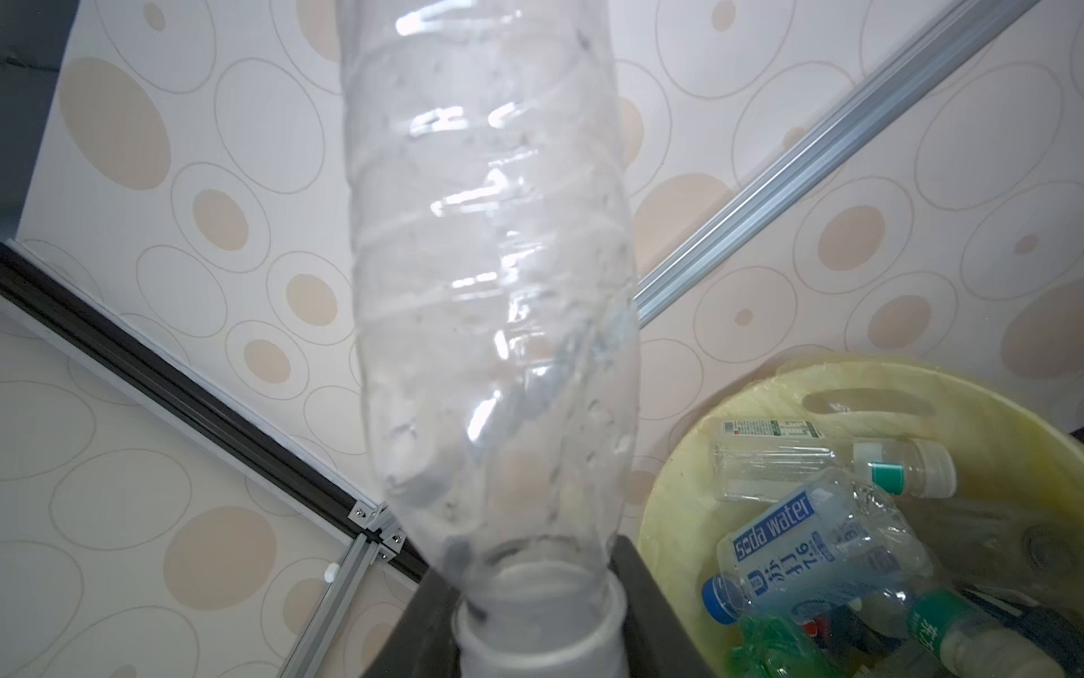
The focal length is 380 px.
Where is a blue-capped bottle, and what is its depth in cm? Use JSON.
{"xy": [833, 544], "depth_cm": 23.9}
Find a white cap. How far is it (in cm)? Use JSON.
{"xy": [939, 464], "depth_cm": 28.1}
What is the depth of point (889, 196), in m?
0.344
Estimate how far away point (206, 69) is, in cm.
32.9
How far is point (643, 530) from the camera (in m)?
0.343
